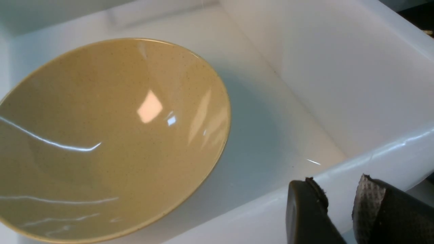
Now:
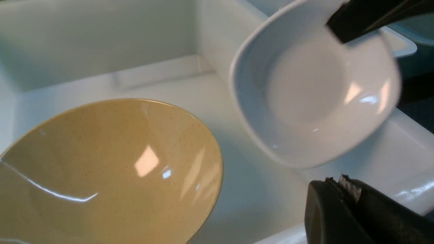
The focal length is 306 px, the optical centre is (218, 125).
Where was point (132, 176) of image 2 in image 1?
[136, 122]
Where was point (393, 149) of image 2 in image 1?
[422, 84]
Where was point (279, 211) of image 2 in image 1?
[291, 152]
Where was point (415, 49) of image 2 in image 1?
out of view
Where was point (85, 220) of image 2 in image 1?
[93, 169]
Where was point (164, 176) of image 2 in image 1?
[169, 122]
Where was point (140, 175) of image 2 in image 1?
[144, 121]
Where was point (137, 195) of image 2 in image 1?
[143, 141]
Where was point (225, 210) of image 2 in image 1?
[235, 153]
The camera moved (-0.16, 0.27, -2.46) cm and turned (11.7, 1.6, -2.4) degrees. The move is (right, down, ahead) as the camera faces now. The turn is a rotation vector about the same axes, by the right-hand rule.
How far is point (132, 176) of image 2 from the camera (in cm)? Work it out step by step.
Same point in image 1: (136, 122)
Lens distortion: small
Without the rotation = (136, 122) rotated by (-11.7, -1.6, 2.4) degrees = (124, 182)
Disparity in x = 124 − 132 = -8 px, too small to triangulate
Depth ≈ 37.3 cm
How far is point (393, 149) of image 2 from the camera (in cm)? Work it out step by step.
Same point in image 1: (422, 84)
Lens distortion: small
Without the rotation = (422, 84) rotated by (-11.7, -1.6, 2.4) degrees = (409, 155)
Disparity in x = 409 − 393 = 16 px
Pixels from centre = 409 − 218 = 191 px
Depth = (focal length × move right − pixels from centre × move ahead) / disparity = (306 × (-0.16) − 191 × (-2.46)) / 16 = (-48.96 − (-469.86)) / 16 = 420.9 / 16 = 26.3 cm
